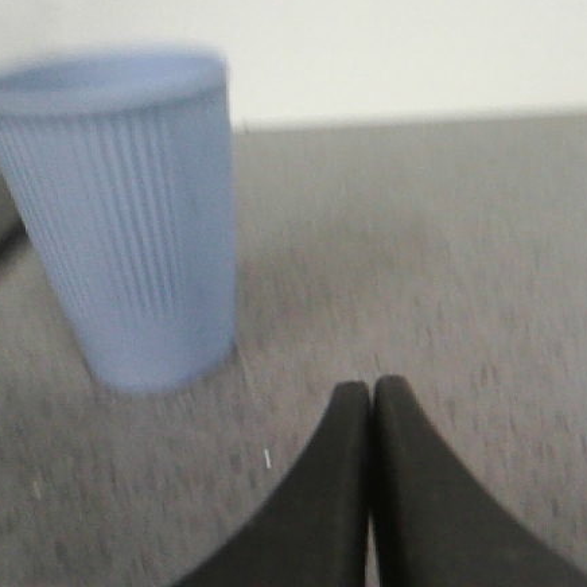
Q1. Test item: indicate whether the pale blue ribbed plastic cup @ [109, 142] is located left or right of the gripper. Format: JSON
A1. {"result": "left"}

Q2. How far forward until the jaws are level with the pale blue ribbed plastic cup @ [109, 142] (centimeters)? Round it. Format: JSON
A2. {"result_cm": 10}

